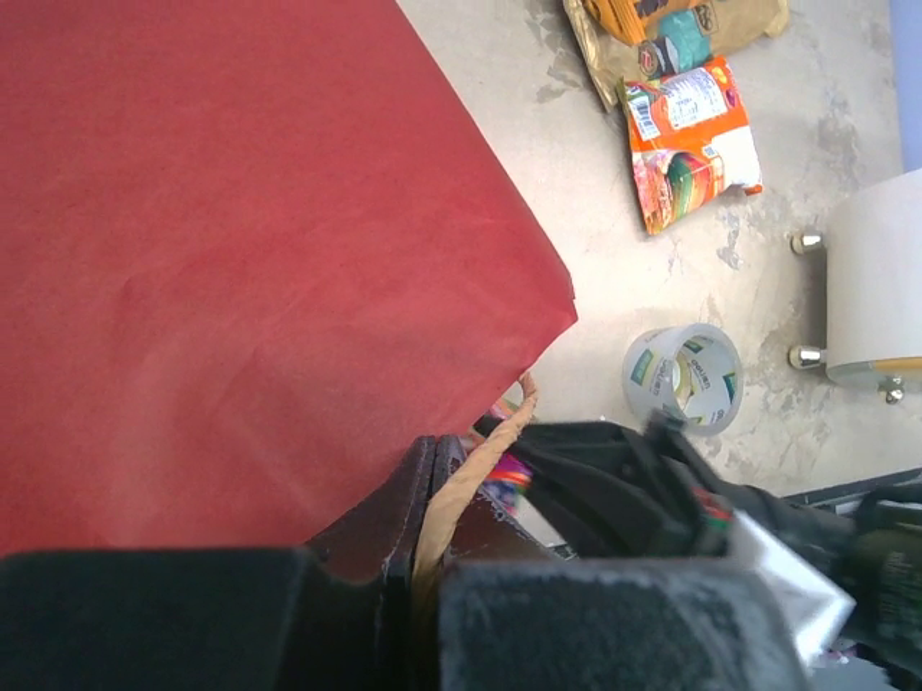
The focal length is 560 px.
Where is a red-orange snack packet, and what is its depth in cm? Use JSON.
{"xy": [693, 147], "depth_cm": 49.5}
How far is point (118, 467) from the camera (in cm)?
16.1
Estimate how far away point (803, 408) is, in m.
0.595
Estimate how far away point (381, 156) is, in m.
0.198
